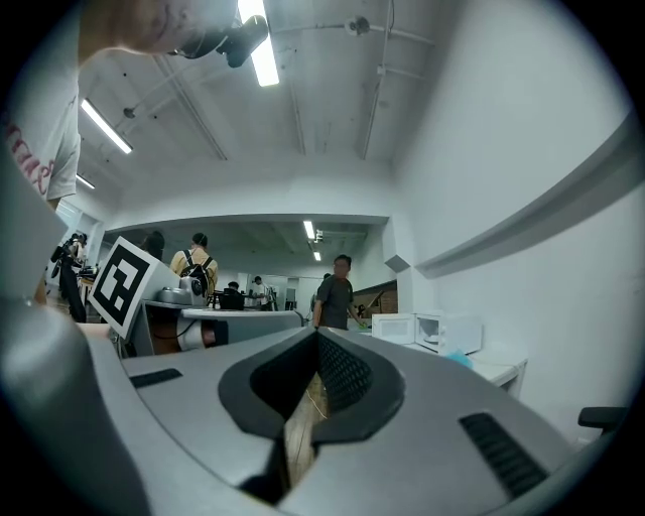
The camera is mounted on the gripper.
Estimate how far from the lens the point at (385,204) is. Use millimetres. Roughly 1897 millimetres.
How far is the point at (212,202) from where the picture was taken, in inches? Estimated at 81.2 inches.
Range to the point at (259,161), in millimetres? Estimated at 2247 millimetres.
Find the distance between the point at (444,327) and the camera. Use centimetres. Looks like 70.5 centimetres.
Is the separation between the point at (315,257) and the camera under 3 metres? No.
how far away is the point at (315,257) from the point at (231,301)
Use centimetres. ~364.9 centimetres
